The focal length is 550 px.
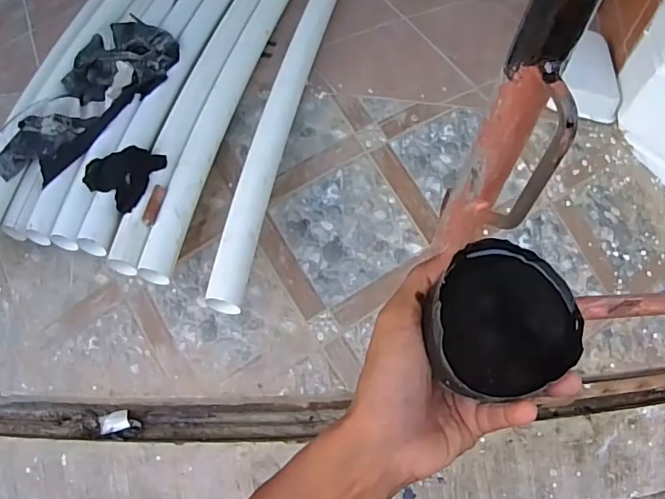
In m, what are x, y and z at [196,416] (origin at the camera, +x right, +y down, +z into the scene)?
(-0.391, 0.447, 1.427)

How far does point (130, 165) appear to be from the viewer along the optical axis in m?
1.285

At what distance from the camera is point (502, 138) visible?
15.68 inches

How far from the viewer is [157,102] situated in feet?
4.760

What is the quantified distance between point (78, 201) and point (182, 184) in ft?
0.961

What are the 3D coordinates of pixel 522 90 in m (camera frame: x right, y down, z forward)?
(0.128, -0.113, 0.354)

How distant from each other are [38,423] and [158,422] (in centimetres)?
39.6

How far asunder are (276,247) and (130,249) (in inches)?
15.42

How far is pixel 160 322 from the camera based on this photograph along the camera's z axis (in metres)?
1.403

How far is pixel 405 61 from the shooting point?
1.671m

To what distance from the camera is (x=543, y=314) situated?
0.276 m

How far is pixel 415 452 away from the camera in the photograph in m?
0.271

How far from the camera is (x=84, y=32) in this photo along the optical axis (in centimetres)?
144.5

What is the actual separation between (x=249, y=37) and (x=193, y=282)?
74.7cm

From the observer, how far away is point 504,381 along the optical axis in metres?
0.258

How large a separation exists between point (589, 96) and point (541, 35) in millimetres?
1464

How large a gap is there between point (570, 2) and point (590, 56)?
152.3 centimetres

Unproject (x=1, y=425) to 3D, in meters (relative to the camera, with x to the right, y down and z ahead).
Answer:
(-1.054, 0.496, 1.388)
